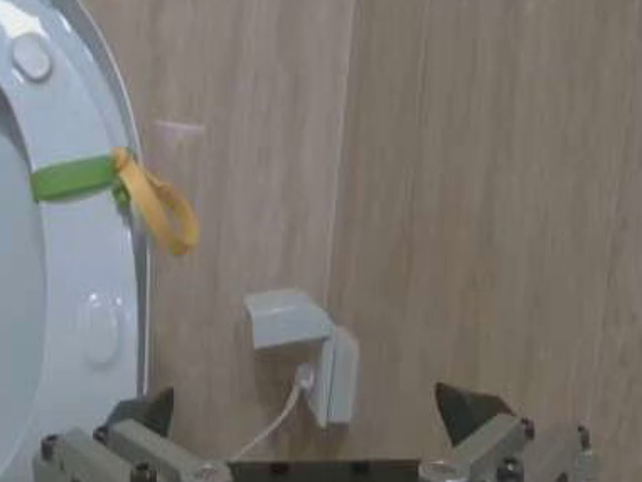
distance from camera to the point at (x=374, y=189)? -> 76.3 centimeters
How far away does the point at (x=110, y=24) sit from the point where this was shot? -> 78.4 centimeters
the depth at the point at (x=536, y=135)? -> 45.5 centimeters
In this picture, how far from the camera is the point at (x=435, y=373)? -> 57.8 centimeters
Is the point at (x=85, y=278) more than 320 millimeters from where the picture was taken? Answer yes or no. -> yes
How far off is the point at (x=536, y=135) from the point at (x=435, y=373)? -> 21.7 centimeters
